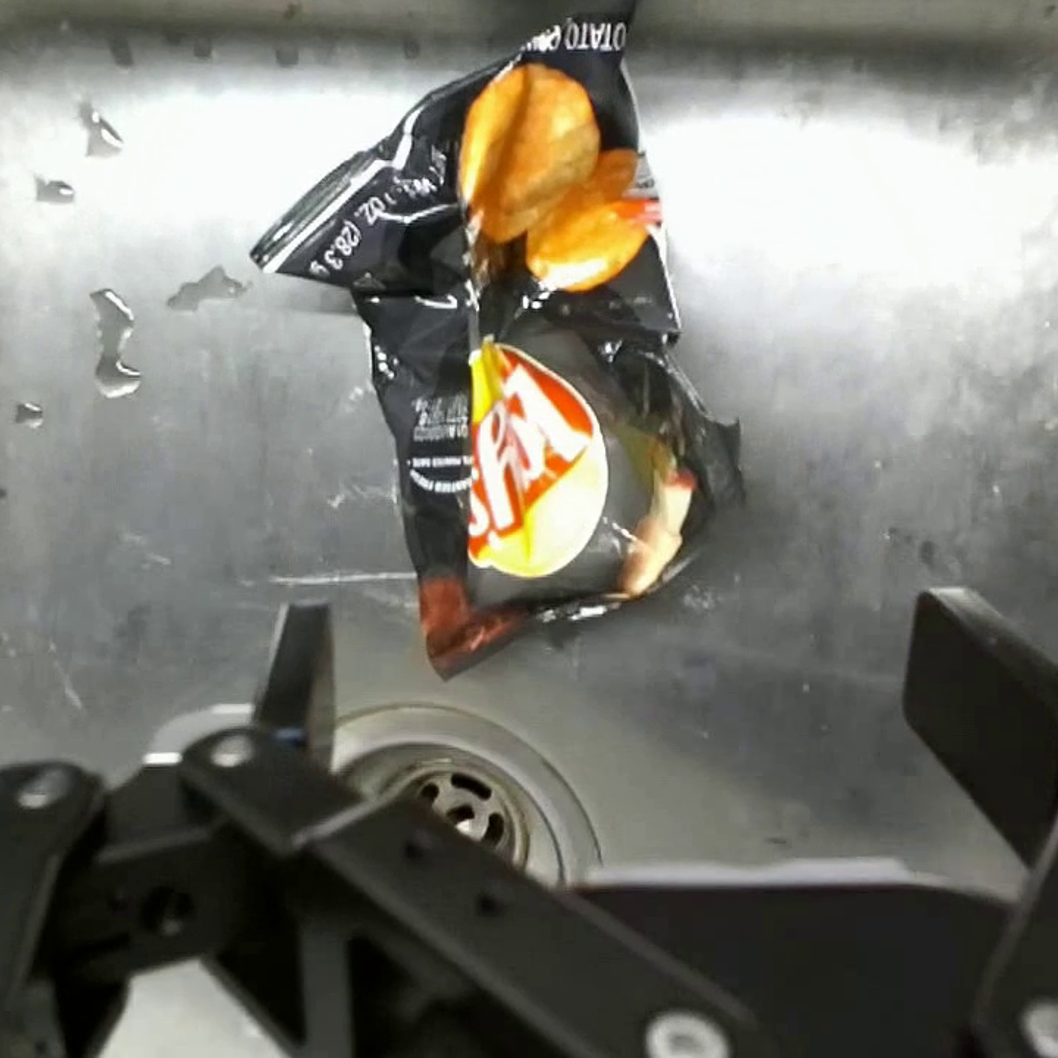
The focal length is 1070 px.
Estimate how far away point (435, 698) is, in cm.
33.4
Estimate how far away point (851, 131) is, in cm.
27.8
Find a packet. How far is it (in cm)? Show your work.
Location: (485, 232)
Endpoints: (423, 99), (642, 595)
Apparent size = sqrt((642 - 423)^2 + (595 - 99)^2) = 542 px
Real size: about 14.2 cm
Depth = focal length * real size / apparent size = 1070 * 14.2 / 542 = 28.0 cm
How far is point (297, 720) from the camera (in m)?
0.123
